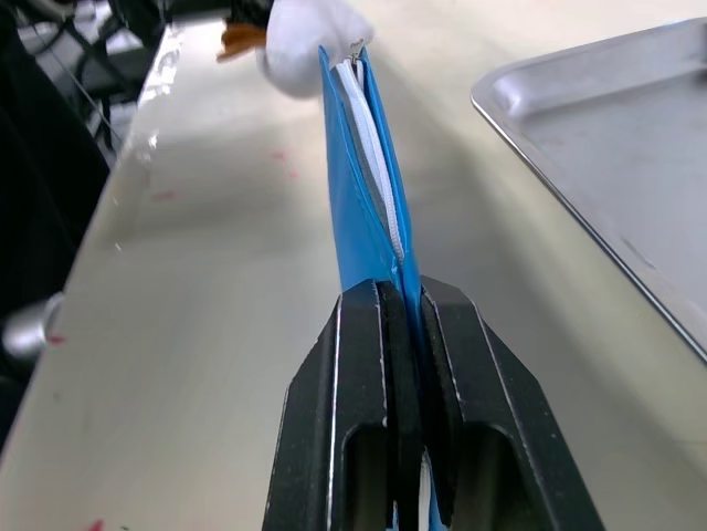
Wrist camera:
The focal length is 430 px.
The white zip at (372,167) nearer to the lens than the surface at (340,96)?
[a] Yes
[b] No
a
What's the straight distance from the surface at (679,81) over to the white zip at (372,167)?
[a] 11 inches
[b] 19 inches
a
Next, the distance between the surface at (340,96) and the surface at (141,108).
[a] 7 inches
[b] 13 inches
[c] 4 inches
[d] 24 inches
b
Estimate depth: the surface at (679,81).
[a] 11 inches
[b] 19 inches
a
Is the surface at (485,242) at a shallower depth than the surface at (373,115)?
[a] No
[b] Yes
a
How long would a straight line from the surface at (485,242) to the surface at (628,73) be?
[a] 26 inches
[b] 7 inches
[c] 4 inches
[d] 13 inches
b
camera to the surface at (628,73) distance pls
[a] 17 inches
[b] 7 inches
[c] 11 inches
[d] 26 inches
c
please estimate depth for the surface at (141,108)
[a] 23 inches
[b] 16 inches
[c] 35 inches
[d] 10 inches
b
